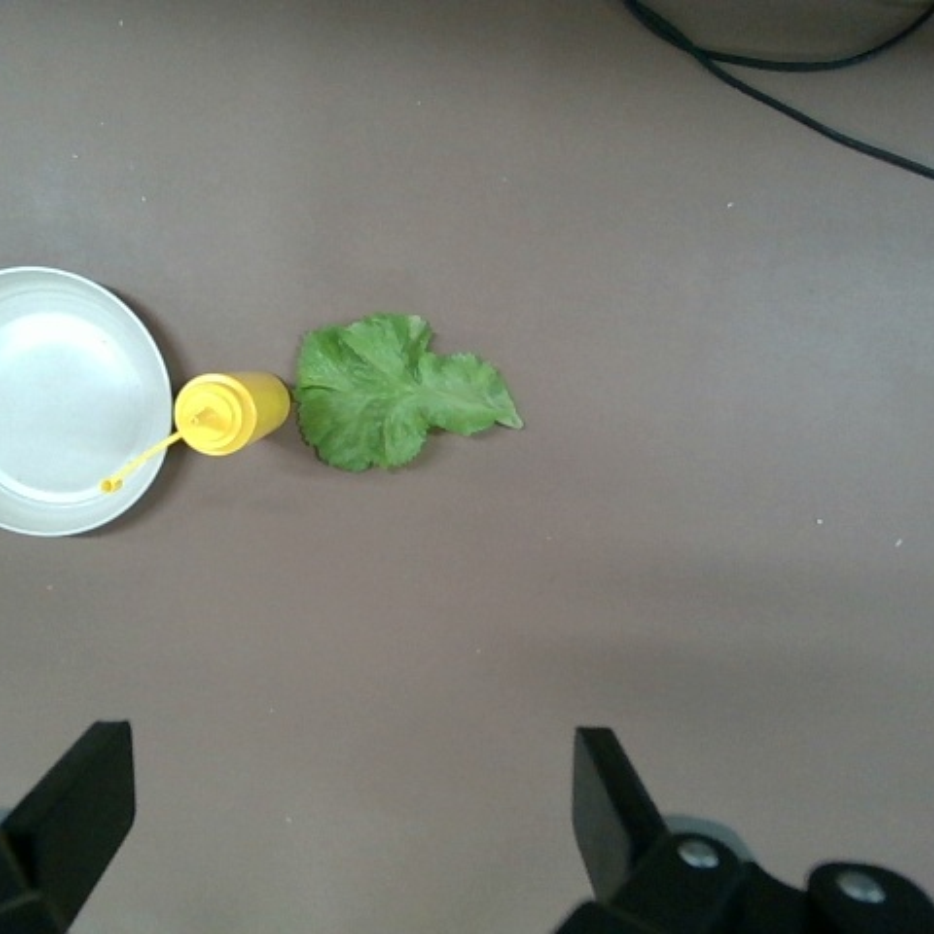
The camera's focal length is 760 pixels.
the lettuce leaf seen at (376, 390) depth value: 22 inches
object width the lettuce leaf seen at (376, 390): 6 inches
